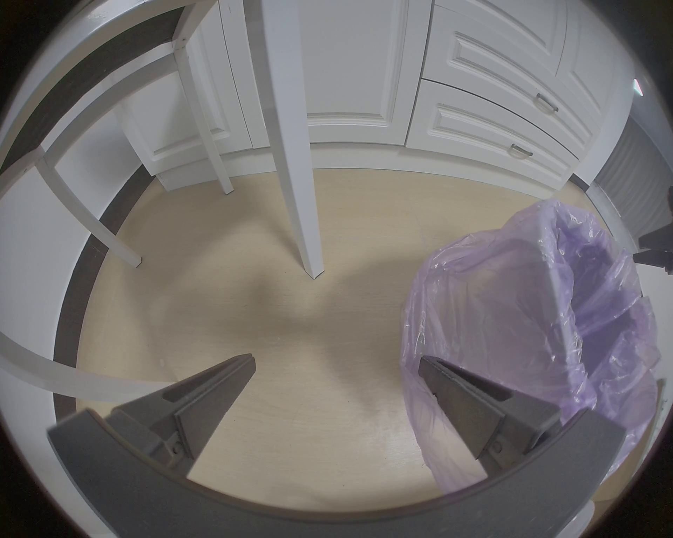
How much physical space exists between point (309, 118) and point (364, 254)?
0.345m

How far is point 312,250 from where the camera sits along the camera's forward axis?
253 mm

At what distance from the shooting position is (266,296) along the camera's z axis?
1.000ft

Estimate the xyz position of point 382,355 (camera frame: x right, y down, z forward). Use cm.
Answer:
(7.1, 13.3, 25.9)

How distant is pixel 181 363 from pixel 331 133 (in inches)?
23.00

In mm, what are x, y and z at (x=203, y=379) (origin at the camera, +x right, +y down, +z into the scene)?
(-53, 44, 55)

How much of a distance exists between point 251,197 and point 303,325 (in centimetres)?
35.9

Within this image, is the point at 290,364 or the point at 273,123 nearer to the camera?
the point at 273,123

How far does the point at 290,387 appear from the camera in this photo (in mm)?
237

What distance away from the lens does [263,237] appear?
366 millimetres

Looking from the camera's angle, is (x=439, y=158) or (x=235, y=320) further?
(x=439, y=158)

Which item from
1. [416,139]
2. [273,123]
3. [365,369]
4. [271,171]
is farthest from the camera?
[271,171]

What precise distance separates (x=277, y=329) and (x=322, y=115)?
463mm

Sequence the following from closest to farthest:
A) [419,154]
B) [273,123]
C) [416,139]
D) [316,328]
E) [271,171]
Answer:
[273,123] → [316,328] → [416,139] → [419,154] → [271,171]

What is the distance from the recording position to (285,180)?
153mm

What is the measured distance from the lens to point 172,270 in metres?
0.328

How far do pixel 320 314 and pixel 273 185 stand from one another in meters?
0.369

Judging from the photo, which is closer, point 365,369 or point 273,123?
point 273,123

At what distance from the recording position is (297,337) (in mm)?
273

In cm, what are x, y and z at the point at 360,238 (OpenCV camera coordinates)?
(5.0, -6.4, 36.5)

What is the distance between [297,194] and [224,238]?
0.976 ft

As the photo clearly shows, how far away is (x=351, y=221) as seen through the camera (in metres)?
0.386

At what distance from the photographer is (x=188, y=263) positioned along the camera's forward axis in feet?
1.105
